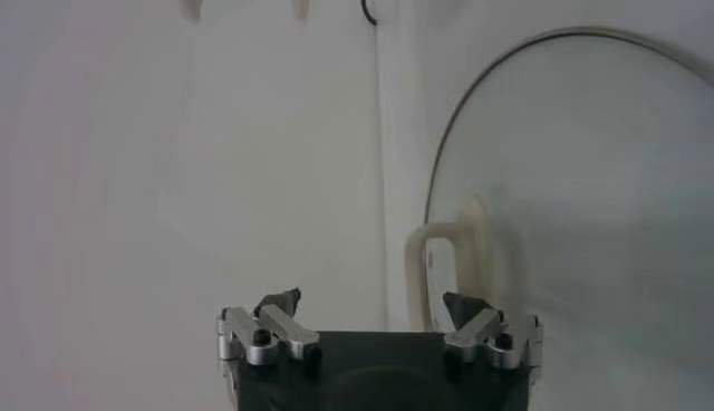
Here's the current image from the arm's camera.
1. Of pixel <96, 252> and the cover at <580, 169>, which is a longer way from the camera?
Pixel <96, 252>.
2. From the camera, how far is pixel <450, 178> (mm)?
About 311 millimeters.
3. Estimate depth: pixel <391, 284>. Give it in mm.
About 513 millimeters.
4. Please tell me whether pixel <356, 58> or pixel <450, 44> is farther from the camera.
Pixel <356, 58>.
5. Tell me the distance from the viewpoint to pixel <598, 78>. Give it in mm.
About 164 millimeters.
